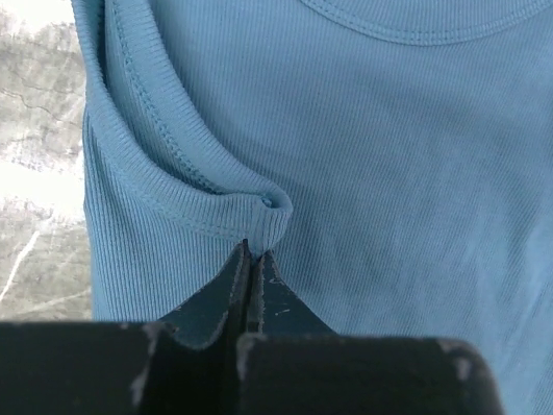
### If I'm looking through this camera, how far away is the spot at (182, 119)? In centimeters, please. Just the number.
15

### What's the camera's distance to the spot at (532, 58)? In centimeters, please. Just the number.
18

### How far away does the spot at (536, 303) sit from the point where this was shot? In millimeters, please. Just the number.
220

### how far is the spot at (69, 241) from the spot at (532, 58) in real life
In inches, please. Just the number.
8

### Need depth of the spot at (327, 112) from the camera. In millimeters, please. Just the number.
170

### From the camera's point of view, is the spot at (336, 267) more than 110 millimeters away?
yes

